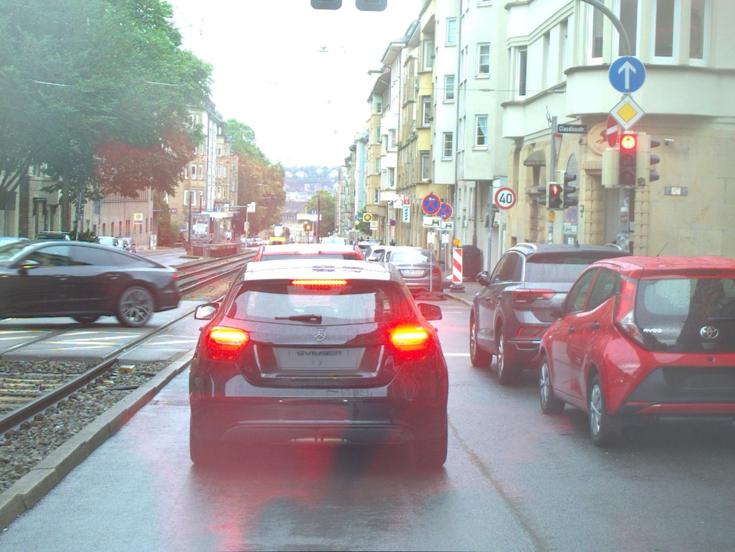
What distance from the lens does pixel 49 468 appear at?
1055cm

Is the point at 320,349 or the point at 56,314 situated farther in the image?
the point at 56,314

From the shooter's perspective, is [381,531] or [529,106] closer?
[381,531]

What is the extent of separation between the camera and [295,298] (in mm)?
10478

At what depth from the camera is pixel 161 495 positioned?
9759 millimetres

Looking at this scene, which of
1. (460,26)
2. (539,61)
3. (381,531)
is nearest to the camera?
(381,531)

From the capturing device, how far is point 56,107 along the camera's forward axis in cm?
5656

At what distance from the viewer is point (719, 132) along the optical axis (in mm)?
37129

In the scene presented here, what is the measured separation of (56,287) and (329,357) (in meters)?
15.7

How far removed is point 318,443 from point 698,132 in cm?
2821

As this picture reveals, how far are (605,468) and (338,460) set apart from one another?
209cm

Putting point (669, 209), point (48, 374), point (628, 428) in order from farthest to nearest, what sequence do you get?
1. point (669, 209)
2. point (48, 374)
3. point (628, 428)

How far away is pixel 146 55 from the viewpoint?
63502mm

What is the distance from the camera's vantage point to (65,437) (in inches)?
481

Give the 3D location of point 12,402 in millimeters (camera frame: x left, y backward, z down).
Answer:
(3588, -15860, 1273)

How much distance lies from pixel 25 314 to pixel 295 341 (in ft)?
50.8

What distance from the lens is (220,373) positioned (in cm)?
1036

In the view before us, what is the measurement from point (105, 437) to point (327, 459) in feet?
7.56

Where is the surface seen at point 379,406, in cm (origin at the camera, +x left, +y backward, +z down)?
(-8, -1032, 85)

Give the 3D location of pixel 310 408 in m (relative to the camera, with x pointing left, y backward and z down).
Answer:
(0.37, -10.23, 0.86)

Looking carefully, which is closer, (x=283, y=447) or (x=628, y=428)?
(x=283, y=447)

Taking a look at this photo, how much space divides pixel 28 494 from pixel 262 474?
68.7 inches

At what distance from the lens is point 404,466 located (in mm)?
10790
